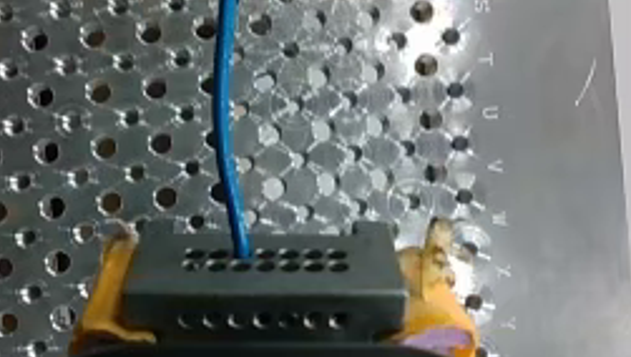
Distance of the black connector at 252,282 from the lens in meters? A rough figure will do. 0.12 m
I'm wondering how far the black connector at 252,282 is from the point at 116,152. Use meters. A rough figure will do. 0.17 m
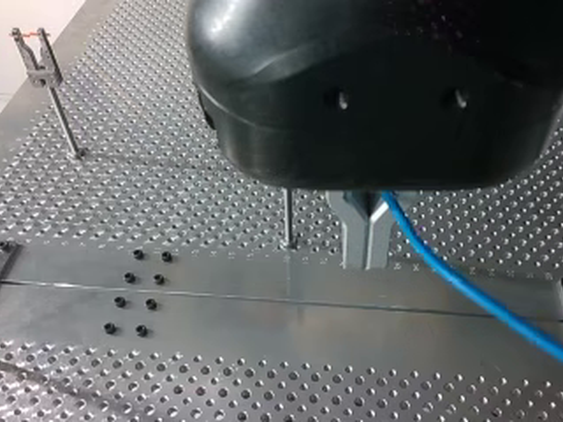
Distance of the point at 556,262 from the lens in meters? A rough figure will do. 0.56 m
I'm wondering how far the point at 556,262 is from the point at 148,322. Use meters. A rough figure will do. 0.43 m
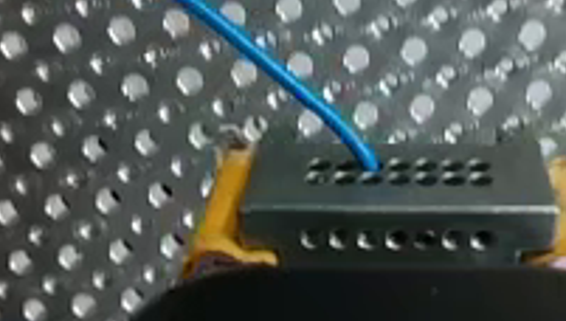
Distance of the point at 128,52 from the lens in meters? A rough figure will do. 0.30 m
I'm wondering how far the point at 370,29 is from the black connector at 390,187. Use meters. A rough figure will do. 0.17 m
